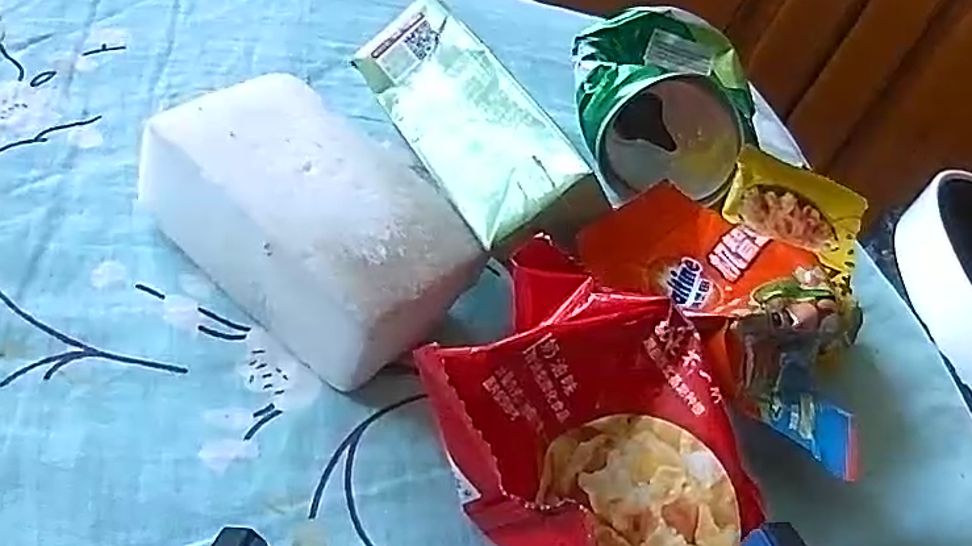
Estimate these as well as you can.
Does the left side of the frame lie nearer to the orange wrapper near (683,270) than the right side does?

no

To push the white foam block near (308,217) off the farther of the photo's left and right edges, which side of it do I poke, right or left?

left

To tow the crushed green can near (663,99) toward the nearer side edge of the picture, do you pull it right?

yes

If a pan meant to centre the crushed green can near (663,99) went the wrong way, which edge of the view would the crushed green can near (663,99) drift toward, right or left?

right

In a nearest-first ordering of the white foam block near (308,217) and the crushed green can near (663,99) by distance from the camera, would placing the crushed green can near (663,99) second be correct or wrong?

correct

